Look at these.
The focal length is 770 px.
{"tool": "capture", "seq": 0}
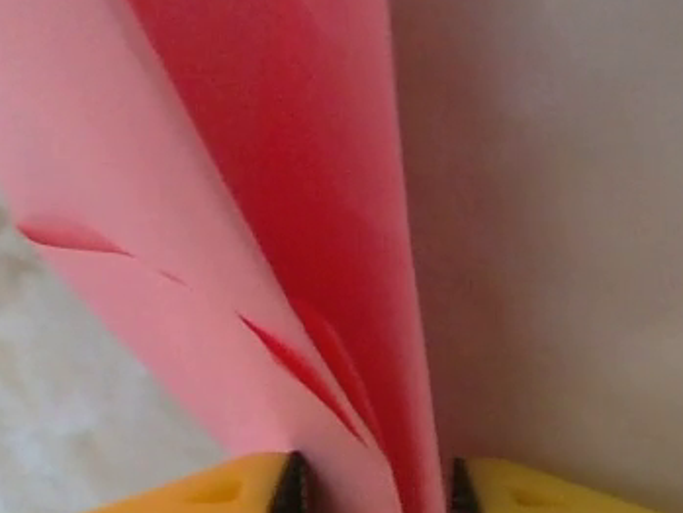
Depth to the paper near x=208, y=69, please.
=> approximately 9.3 cm
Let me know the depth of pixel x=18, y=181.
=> approximately 13.4 cm
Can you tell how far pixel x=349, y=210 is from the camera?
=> approximately 8.7 cm
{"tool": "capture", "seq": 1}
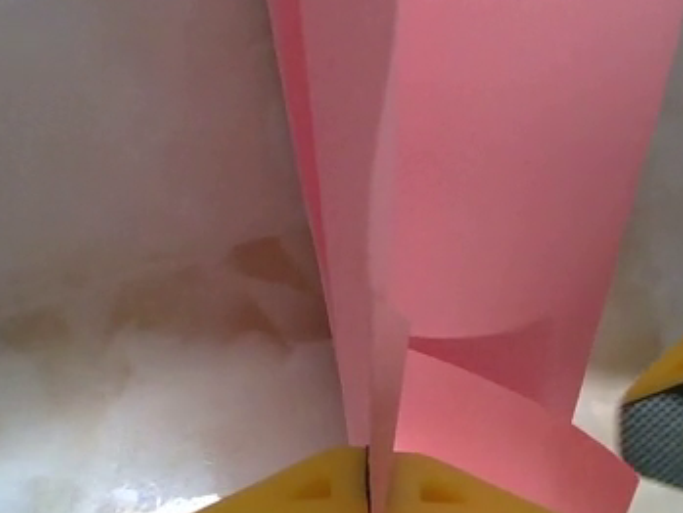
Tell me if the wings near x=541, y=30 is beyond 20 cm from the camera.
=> nope
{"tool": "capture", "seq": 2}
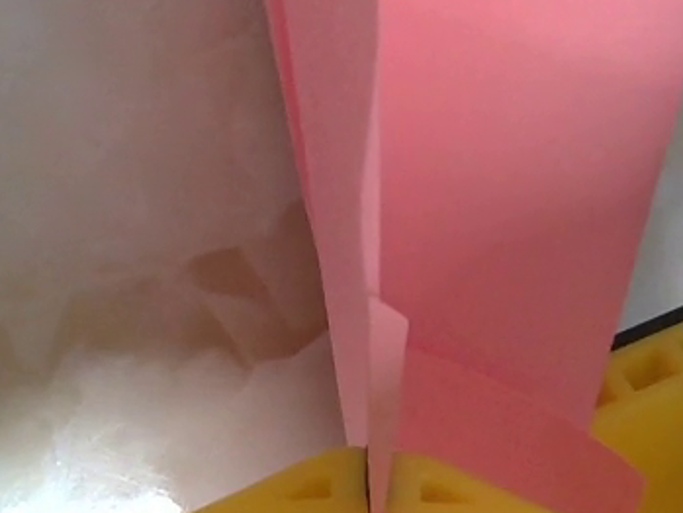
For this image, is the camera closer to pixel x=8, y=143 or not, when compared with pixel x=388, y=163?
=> yep
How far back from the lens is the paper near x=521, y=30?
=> approximately 14.4 cm
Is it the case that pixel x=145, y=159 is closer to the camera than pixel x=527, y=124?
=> yep
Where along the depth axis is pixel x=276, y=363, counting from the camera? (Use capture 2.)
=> approximately 13.0 cm
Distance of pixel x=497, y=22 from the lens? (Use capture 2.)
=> approximately 14.1 cm
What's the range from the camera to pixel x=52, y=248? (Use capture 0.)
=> approximately 13.6 cm
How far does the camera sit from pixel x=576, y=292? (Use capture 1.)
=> approximately 16.0 cm
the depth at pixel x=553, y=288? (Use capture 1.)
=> approximately 15.7 cm
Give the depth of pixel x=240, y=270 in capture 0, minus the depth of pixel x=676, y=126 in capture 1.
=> -6.7 cm
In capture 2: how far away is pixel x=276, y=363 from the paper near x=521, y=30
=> approximately 7.7 cm
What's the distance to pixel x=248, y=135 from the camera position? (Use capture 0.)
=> approximately 9.2 cm
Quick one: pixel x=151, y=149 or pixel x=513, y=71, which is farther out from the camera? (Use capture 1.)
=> pixel x=513, y=71
